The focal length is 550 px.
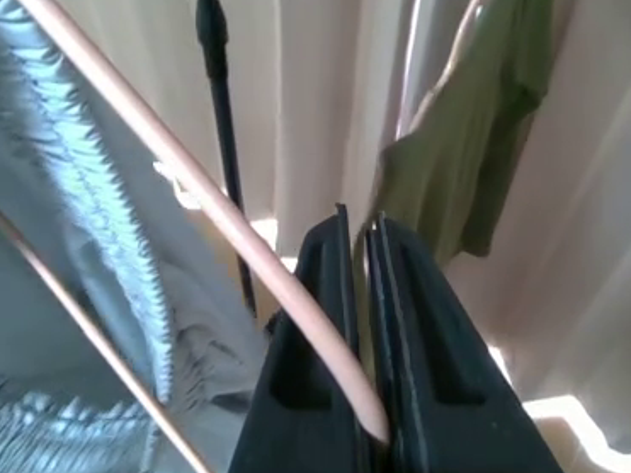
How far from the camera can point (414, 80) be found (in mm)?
756

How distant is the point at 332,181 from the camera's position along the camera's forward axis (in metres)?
1.068

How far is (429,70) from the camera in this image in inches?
28.35

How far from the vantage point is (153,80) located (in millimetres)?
1174

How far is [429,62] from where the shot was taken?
2.326 feet
